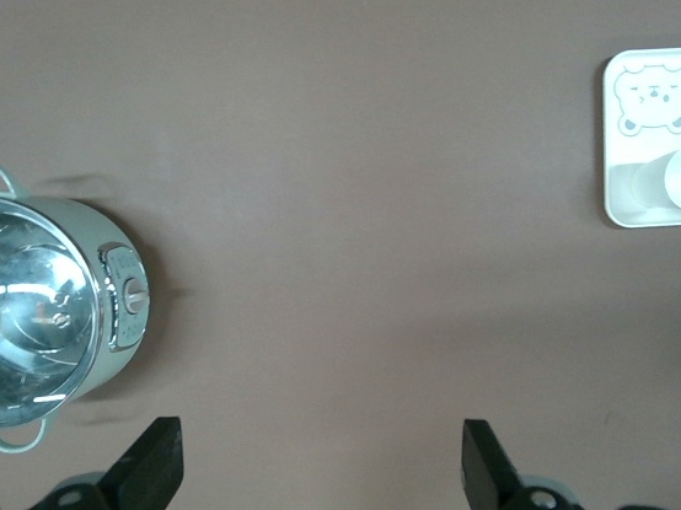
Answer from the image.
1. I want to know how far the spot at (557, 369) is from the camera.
Approx. 0.621 m
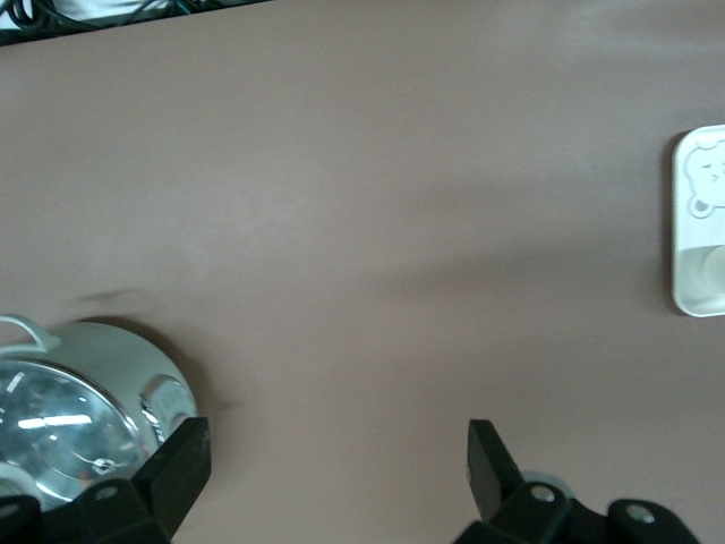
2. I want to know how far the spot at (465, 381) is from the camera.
Approx. 0.546 m
